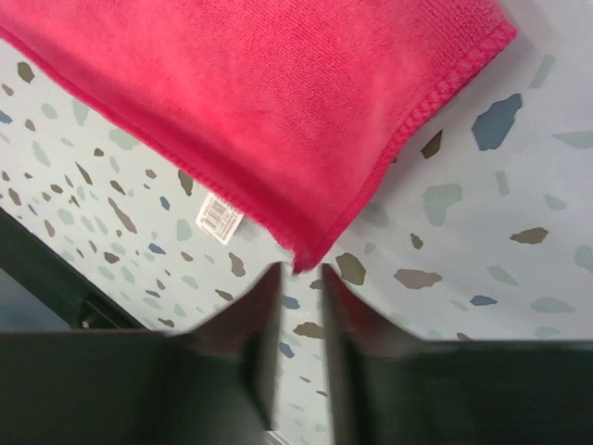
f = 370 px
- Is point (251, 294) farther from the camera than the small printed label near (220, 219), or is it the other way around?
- The small printed label near (220, 219)
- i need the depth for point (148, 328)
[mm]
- 345 mm
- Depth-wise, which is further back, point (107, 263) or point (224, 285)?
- Point (107, 263)
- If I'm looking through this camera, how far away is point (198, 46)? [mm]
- 148 mm
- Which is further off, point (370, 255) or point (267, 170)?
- Point (370, 255)
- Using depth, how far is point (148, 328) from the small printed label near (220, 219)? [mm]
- 189 mm
